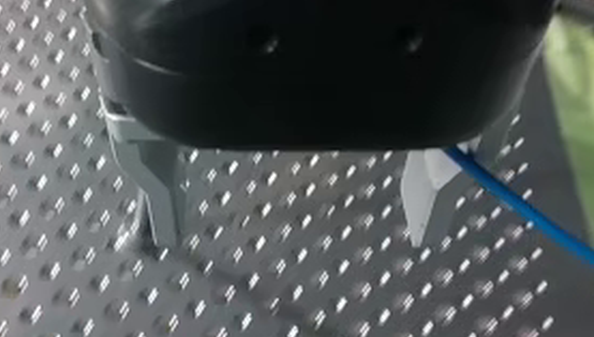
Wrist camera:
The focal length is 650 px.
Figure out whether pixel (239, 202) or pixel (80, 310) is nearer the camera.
pixel (80, 310)
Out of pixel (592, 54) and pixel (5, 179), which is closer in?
pixel (5, 179)
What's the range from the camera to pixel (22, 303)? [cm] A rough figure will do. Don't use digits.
twenty-four centimetres
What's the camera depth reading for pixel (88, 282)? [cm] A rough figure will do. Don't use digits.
twenty-five centimetres
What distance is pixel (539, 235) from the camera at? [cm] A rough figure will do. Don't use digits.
thirty-five centimetres
